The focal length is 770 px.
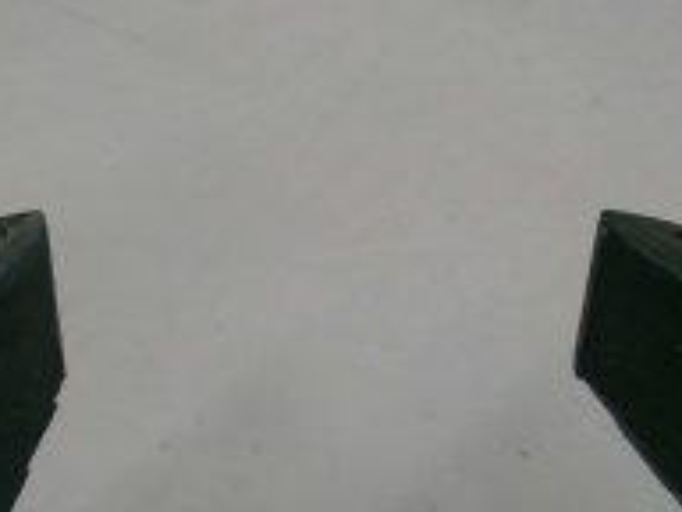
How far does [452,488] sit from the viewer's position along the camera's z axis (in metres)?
0.15

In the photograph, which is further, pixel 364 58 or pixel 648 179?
pixel 364 58

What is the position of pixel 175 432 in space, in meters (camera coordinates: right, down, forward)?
(-0.038, 0.040, 0.172)

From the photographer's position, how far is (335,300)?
193 millimetres

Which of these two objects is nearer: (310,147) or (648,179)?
(648,179)

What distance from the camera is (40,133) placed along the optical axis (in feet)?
0.90

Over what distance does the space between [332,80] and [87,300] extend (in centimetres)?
11.2

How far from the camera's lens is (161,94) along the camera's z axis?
277 mm

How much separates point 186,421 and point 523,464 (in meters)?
0.07

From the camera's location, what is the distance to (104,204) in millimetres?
237

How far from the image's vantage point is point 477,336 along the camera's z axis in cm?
17.8

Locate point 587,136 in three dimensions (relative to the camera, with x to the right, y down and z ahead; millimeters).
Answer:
(68, -32, 221)

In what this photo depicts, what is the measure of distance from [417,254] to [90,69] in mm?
170

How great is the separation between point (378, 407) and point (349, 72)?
13.5 centimetres

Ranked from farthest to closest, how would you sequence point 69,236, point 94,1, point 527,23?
point 94,1 → point 527,23 → point 69,236

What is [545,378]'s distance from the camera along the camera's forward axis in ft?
0.55

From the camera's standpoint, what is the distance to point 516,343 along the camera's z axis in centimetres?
17.5

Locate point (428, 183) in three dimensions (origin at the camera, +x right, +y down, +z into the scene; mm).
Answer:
(24, -20, 219)

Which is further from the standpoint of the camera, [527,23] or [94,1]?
[94,1]

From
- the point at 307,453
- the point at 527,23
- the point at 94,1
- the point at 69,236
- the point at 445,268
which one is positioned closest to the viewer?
the point at 307,453

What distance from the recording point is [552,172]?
21.4 centimetres

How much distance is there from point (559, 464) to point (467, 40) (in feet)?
0.52

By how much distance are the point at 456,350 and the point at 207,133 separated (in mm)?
122
